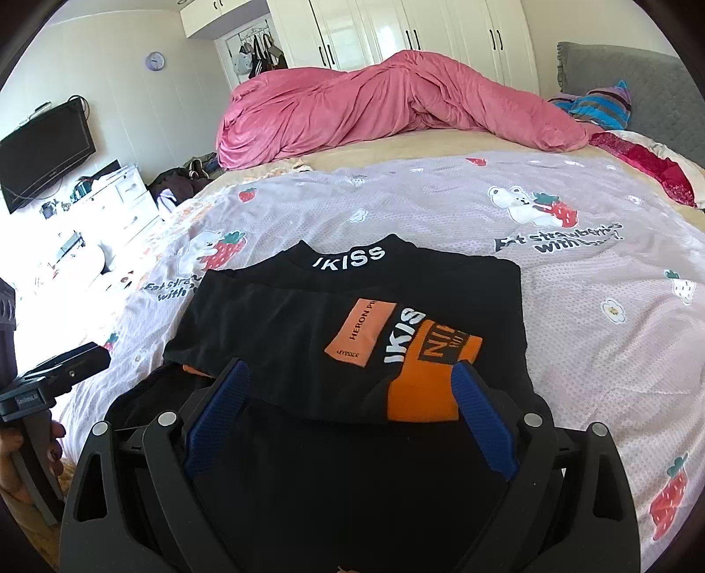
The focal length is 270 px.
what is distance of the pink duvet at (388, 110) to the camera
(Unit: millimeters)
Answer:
Estimated at 925 mm.
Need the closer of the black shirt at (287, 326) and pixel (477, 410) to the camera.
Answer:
That's pixel (477, 410).
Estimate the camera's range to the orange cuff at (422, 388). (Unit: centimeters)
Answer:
It's about 17.0 cm away.
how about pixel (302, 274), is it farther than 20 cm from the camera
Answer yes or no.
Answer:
Yes.
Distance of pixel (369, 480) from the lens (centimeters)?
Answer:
That's 14.1 cm.
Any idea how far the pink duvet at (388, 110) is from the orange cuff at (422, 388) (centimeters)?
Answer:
Approximately 110.5 cm.
